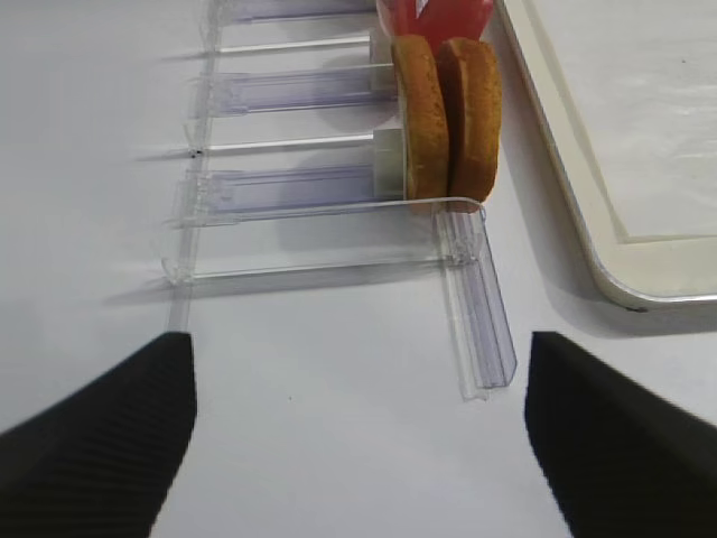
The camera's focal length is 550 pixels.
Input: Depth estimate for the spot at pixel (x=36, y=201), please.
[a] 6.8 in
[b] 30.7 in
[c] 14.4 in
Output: [c]
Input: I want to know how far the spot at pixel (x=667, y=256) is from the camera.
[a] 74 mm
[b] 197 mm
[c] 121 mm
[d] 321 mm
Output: [d]
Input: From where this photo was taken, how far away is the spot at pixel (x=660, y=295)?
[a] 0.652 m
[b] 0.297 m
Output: [b]
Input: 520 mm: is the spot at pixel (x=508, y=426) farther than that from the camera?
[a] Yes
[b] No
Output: [b]
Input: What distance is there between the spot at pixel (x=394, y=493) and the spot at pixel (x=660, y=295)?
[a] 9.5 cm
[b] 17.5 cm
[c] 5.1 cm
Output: [b]
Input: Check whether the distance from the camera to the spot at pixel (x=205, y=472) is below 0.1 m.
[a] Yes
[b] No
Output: [b]
